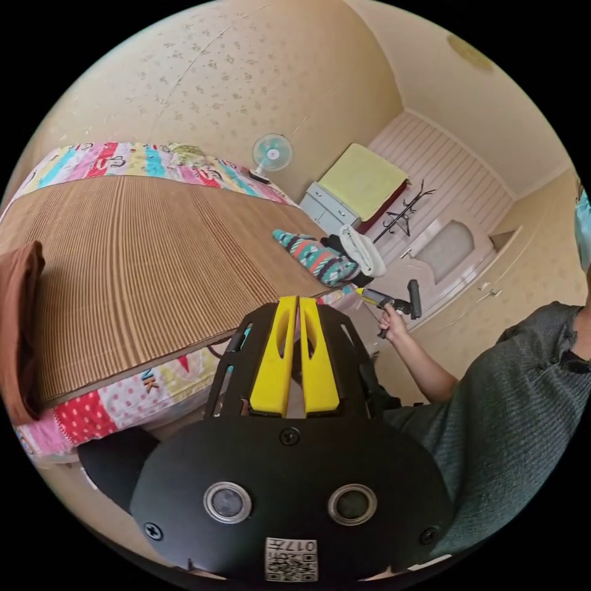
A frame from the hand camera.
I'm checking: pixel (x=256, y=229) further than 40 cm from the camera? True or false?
True.

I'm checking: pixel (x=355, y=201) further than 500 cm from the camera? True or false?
False.

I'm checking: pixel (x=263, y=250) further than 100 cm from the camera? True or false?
False.

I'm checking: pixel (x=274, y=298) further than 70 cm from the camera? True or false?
False.

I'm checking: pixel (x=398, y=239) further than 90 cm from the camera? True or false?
True.

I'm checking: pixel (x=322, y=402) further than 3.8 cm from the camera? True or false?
True.

